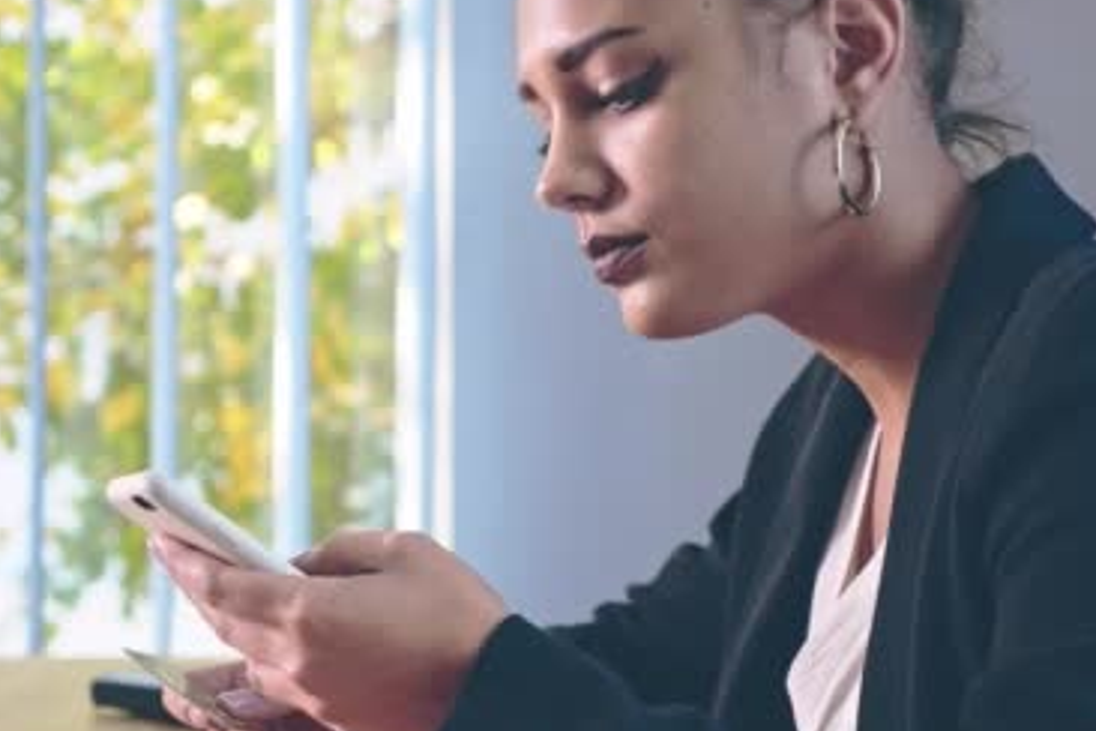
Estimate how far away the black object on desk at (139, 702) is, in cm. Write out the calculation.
Edge pixels: (91, 703), (176, 719)
Physical size ≈ 6.1 cm
Size in the image = sqrt((176 - 91)^2 + (719 - 703)^2) = 86 px
Focal length ≈ 2430 px
Distance from the camera = focal length * physical size / size in the image = 2430 * 6.1 / 86 = 172.4 cm
